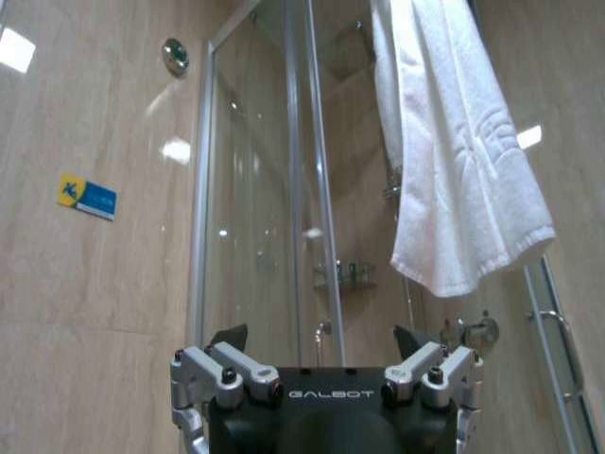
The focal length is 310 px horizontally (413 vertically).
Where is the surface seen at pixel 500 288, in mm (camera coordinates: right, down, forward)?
(723, 153, 1141)

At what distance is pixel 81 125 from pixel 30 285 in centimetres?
31.3

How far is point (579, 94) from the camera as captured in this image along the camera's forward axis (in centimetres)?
111.0

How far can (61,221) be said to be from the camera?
2.268 ft

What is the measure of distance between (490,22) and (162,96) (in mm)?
1396

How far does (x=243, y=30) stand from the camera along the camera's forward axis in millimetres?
1078

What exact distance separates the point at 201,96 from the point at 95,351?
700 mm

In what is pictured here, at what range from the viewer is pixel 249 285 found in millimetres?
831

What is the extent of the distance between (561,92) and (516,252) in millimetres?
940

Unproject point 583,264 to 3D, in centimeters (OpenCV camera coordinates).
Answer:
(91.9, 7.5, 101.5)

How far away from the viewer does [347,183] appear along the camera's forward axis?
65.78 inches

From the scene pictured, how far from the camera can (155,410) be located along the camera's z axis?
0.771 meters

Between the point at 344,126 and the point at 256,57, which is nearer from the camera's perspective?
the point at 256,57

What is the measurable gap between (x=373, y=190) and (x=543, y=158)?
68.0 cm

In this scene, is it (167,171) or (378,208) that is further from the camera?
(378,208)

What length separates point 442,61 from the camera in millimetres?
622

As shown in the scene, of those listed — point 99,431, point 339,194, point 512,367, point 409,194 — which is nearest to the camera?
point 409,194

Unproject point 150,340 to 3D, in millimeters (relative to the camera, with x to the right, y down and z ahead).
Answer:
(-401, 207, 794)

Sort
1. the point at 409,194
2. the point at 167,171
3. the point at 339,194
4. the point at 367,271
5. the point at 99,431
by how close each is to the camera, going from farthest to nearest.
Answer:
the point at 339,194, the point at 367,271, the point at 167,171, the point at 99,431, the point at 409,194

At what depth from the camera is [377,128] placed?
5.155 ft

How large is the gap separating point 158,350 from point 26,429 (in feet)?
0.875

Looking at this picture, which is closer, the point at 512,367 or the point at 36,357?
the point at 36,357

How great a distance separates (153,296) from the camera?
82.3 centimetres
